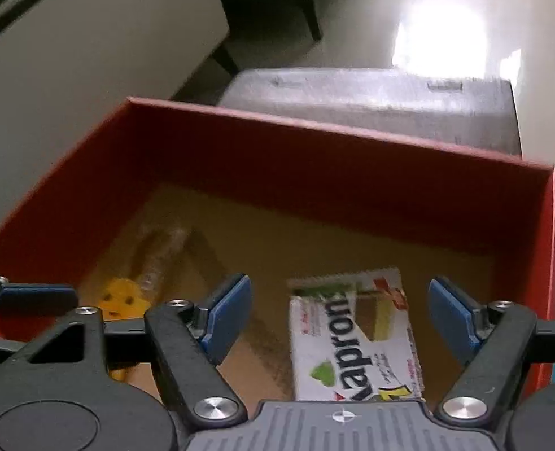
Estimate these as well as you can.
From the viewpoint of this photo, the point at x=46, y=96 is 17.7 in away.
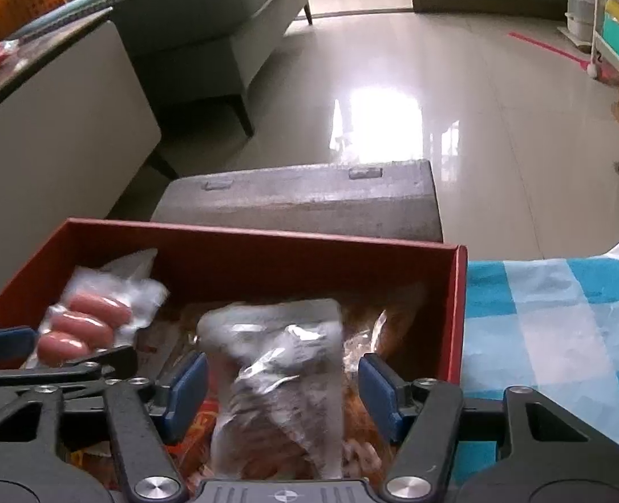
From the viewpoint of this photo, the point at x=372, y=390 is 4.4 in away.
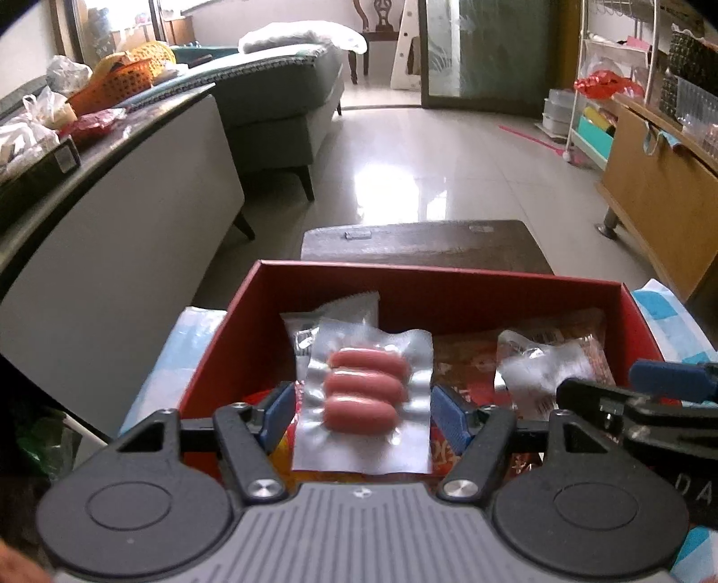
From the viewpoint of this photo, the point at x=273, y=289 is 9.3 in away.
